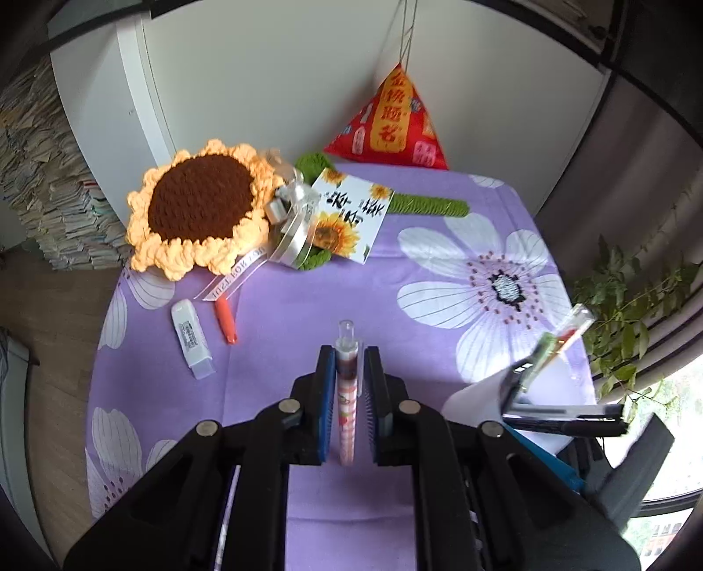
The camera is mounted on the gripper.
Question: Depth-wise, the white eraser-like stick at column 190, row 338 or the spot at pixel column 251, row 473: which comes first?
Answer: I'd say the spot at pixel column 251, row 473.

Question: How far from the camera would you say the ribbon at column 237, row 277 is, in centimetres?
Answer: Estimated at 23.6 centimetres.

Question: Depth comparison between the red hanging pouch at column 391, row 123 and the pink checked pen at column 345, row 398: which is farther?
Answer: Looks like the red hanging pouch.

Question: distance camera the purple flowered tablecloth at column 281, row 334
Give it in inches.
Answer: It's roughly 9.0 inches from the lens.

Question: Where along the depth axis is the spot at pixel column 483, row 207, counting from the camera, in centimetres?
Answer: The camera is 33.9 centimetres from the spot at pixel column 483, row 207.

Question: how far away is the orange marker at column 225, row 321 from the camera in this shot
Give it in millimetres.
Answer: The depth is 222 millimetres.

